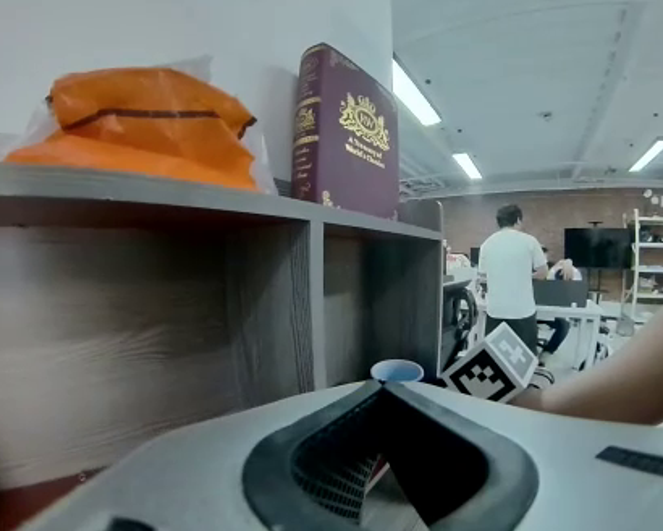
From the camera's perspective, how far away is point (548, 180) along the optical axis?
3.063 m

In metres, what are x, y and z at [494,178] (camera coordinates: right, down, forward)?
(2.763, -1.534, 3.491)

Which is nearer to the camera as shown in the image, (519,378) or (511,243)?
(519,378)

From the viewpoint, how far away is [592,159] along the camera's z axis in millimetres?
2324

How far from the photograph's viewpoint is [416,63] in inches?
66.64

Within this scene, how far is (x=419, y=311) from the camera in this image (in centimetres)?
36.6

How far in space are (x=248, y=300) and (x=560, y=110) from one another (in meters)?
3.547

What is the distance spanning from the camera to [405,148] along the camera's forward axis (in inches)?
131.69

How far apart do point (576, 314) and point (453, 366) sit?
7.717ft

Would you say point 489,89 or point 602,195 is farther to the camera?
point 602,195

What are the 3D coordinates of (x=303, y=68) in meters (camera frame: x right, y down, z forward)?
(-0.044, -0.238, 0.254)

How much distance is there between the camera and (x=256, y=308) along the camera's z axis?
0.204 meters

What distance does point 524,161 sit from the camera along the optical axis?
9.919ft

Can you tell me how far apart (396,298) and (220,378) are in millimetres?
280

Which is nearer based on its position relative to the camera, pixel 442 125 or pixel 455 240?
pixel 442 125

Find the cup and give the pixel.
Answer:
[398, 371]

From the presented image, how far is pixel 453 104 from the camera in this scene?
2184mm

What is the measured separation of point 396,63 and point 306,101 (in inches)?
60.96

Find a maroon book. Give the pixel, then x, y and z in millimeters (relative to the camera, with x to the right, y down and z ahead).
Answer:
(343, 151), at (11, -131, 267)

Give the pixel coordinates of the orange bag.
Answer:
(136, 118)
